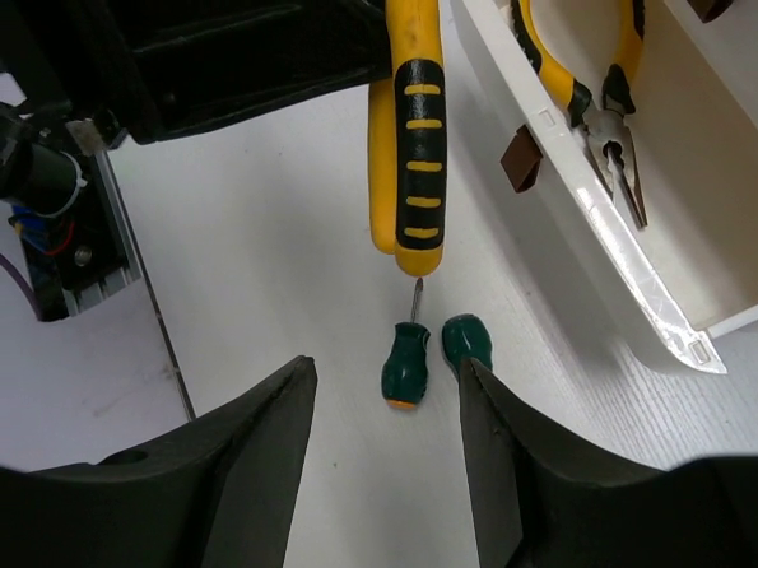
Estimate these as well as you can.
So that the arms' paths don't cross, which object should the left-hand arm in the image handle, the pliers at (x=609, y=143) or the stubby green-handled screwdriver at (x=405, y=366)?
the stubby green-handled screwdriver
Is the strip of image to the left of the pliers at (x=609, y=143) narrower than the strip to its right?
no
